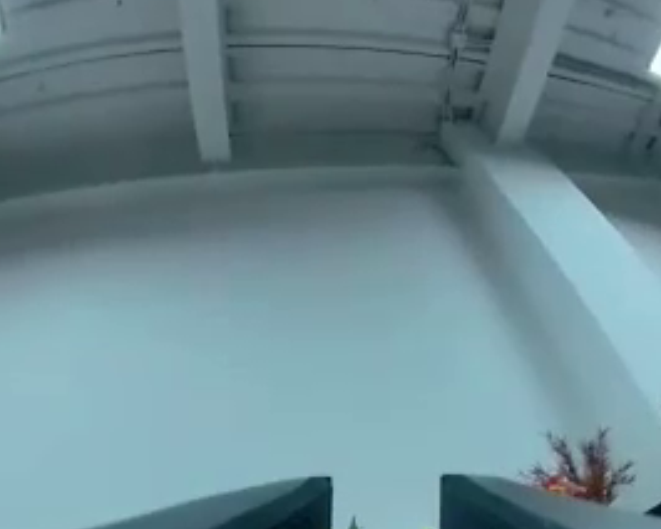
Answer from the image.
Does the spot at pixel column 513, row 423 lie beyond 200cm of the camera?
Nope.
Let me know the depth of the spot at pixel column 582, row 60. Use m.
Approximately 1.871m.
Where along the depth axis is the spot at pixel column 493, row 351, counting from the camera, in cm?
Approximately 129.9cm.
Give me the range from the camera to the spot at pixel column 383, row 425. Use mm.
Approximately 1137mm.
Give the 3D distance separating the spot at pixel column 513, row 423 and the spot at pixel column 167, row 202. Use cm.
Approximately 179.2cm.
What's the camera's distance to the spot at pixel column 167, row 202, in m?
Approximately 1.804m.
